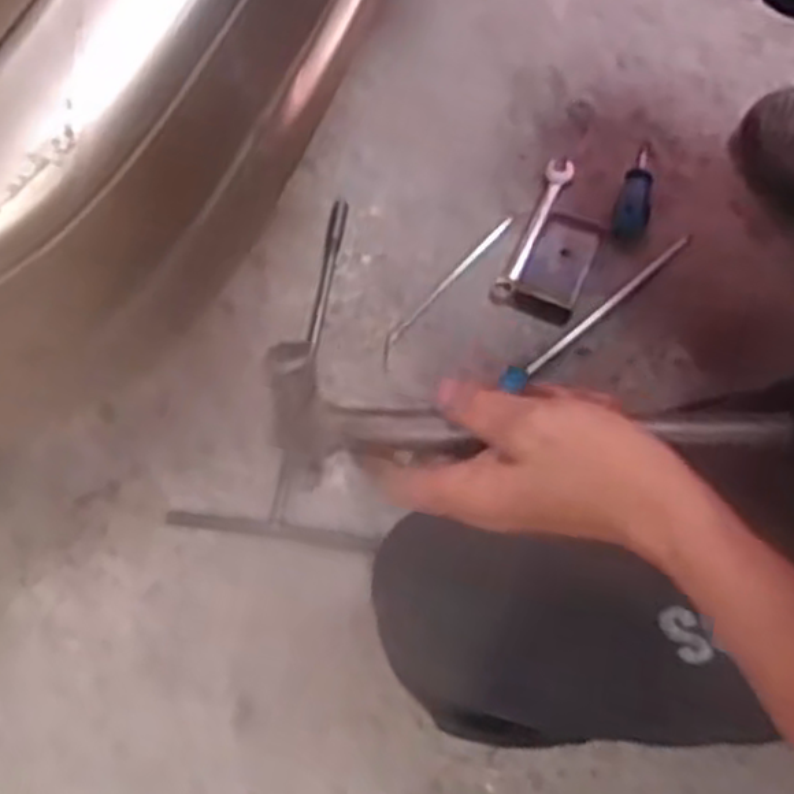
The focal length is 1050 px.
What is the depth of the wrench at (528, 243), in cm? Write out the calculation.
Edges: (564, 158), (553, 313)
True size parallel to the image plane ≈ 13.8 cm
Size in pixels = √((564 − 553)² + (313 − 158)²) = 155 px
Depth = focal length × true size ÷ size in pixels = 1050 × 13.8 ÷ 155 = 93.5 cm
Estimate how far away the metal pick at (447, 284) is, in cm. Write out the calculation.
Edges: (510, 216), (382, 362)
True size parallel to the image plane ≈ 17.0 cm
Size in pixels = √((510 − 382)² + (362 − 216)²) = 194 px
Depth = focal length × true size ÷ size in pixels = 1050 × 17.0 ÷ 194 = 92.0 cm
